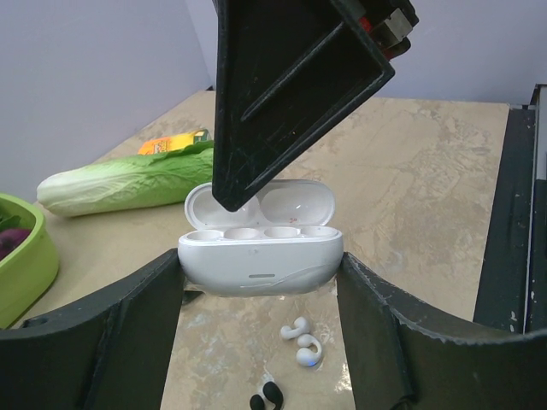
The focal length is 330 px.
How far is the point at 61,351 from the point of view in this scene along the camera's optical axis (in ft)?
0.21

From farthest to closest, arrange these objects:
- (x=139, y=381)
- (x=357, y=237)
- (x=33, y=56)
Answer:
(x=33, y=56)
(x=357, y=237)
(x=139, y=381)

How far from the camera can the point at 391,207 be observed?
16.36 inches

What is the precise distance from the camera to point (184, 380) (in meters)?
0.30

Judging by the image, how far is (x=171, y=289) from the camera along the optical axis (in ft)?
0.42

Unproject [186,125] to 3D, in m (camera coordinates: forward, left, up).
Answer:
(0.730, 0.203, 0.181)

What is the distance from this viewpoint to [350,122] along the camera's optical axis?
1.956 ft

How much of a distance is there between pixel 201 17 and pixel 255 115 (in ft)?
2.69

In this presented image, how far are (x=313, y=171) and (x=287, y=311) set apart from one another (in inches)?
9.44

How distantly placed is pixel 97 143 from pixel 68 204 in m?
0.24

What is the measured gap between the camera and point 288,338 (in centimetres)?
30.3

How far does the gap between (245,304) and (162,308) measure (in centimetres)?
23.9

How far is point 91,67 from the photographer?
2.110 feet

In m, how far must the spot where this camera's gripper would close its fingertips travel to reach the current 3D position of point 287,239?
0.03

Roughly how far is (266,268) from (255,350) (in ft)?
0.70

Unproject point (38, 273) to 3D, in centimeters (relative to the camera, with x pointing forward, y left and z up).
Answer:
(39.8, 29.0, -8.0)

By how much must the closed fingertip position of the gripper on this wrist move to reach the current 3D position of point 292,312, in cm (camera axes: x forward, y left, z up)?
(18.4, -2.2, -8.0)

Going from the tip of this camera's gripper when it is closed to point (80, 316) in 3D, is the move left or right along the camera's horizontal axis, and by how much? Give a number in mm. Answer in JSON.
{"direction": "left", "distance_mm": 38}

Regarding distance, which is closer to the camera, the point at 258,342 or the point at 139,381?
the point at 139,381

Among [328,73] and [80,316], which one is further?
[328,73]

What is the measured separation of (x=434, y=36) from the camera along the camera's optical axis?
0.58 meters

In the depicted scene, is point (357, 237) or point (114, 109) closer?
point (357, 237)

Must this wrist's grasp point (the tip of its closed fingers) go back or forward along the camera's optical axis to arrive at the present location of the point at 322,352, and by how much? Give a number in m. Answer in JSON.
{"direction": "forward", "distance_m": 0.147}

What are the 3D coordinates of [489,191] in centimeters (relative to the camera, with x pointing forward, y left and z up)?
(40.4, -25.7, 1.9)

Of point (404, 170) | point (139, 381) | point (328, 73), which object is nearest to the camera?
point (139, 381)

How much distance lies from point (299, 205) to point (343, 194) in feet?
1.03

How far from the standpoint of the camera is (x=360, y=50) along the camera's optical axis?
0.378ft
